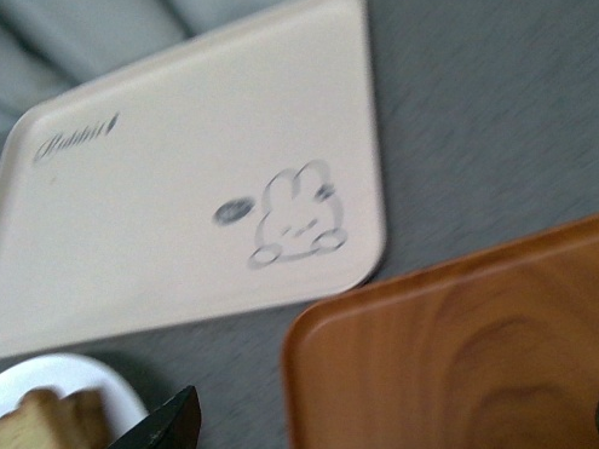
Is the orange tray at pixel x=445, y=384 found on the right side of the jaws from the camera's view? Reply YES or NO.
YES
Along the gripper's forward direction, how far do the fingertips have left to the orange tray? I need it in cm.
11.6 centimeters
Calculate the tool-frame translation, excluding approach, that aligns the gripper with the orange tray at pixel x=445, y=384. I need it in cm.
4.2 centimeters to the right, then 9.7 centimeters down
